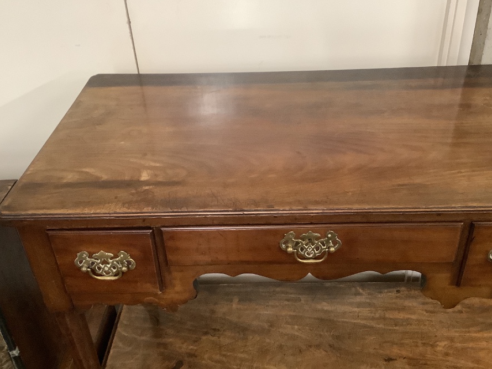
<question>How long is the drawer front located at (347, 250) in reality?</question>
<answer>around 0.426 meters</answer>
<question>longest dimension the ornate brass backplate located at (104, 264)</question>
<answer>I'd guess 0.088 meters.</answer>
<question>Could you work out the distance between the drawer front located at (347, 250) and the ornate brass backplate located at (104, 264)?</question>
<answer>Approximately 0.358 meters.</answer>
